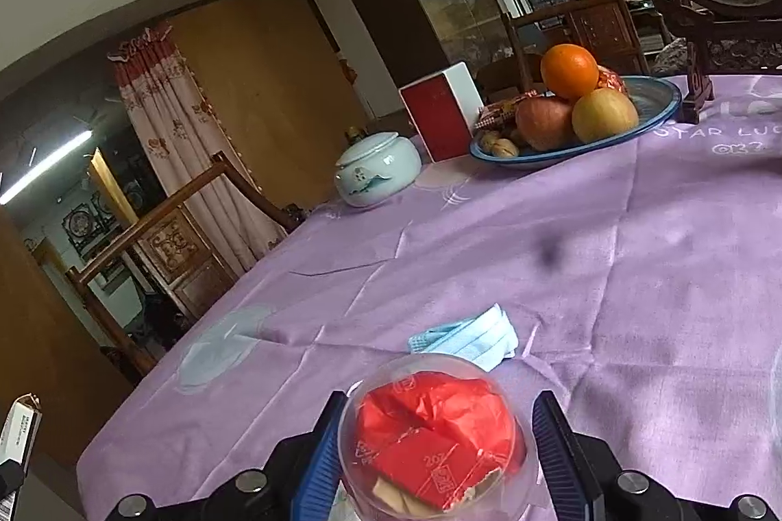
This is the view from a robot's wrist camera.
For this photo, is the lilac cloth or the white ceramic jar closer to the camera?
the lilac cloth
I'd like to know the width of the white ceramic jar. Roughly is fine. Don't use digits.
thirteen centimetres
Camera distance of the blue fruit plate? Roughly is fine. Don't use digits.
fifty-one centimetres
